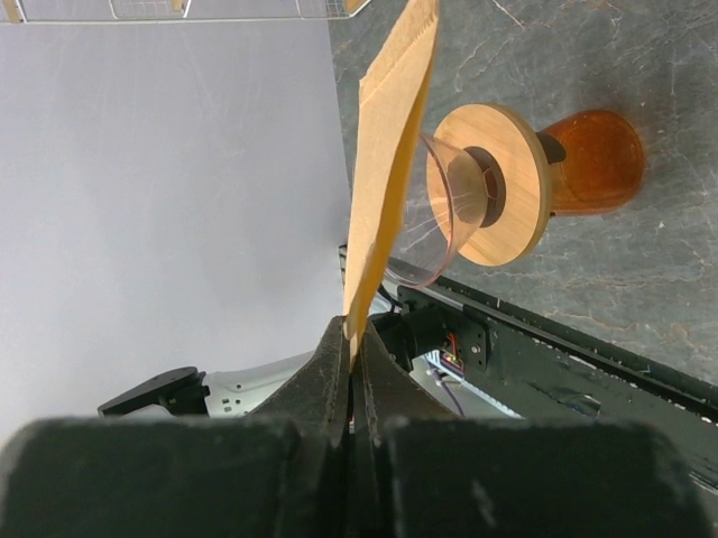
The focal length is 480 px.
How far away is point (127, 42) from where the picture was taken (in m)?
0.681

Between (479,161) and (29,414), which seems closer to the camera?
(479,161)

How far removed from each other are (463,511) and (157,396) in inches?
22.94

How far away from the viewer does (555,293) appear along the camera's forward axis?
0.502 meters

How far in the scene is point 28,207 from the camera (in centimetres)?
67.0

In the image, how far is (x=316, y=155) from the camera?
2.863ft

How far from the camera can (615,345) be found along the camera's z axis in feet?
1.506

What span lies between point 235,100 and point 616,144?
590 millimetres

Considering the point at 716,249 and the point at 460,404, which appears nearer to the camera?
the point at 716,249

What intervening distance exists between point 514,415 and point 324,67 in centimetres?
63.4

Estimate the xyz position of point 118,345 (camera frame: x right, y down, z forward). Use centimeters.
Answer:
(-39.0, 12.5, 77.9)

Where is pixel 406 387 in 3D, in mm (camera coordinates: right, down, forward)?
(9, 22, 90)

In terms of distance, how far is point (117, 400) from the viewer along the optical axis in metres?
0.531

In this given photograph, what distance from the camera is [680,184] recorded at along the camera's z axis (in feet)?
1.201

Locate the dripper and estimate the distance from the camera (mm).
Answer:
[515, 168], 321 mm

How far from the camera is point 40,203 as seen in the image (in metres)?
0.676

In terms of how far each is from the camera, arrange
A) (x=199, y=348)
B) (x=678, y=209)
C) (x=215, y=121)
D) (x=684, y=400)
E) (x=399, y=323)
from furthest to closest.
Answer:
1. (x=199, y=348)
2. (x=215, y=121)
3. (x=399, y=323)
4. (x=684, y=400)
5. (x=678, y=209)

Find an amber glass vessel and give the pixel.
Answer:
(594, 157)

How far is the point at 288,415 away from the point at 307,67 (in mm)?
833
